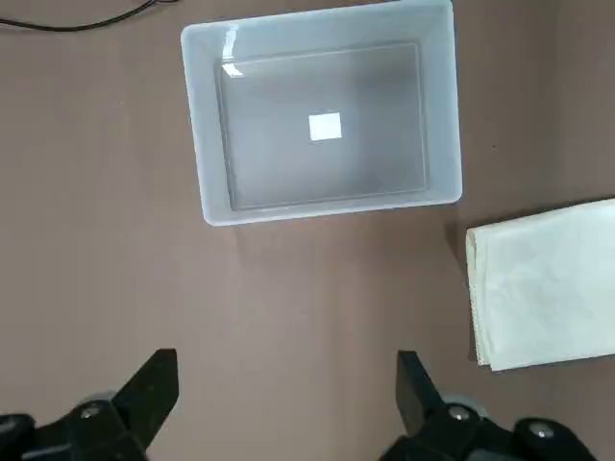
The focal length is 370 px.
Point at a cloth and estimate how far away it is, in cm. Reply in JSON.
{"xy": [541, 269], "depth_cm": 55.8}
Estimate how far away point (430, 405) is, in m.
0.105
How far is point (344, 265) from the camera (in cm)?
57.6
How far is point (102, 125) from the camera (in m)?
0.557
